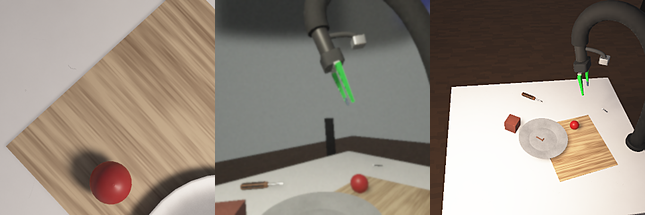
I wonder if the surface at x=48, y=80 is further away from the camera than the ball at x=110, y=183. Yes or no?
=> Yes.
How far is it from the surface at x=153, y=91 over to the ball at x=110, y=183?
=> Between the surface at x=153, y=91 and the ball at x=110, y=183, the distance is 11.9 cm.
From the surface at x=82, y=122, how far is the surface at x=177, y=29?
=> The direct distance between the surface at x=82, y=122 and the surface at x=177, y=29 works out to 15.5 cm.
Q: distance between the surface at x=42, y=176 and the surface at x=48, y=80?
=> Taking depth into account, the surface at x=42, y=176 and the surface at x=48, y=80 are 10.4 cm apart.
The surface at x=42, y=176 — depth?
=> From where the picture was taken, the surface at x=42, y=176 is about 34.5 cm away.
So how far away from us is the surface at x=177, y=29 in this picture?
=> The camera's distance to the surface at x=177, y=29 comes out to 38.4 cm.
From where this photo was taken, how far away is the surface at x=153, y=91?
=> From where the picture was taken, the surface at x=153, y=91 is about 37.2 cm away.
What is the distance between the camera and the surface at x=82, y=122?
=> As far as I can tell, the surface at x=82, y=122 is 35.7 cm from the camera.
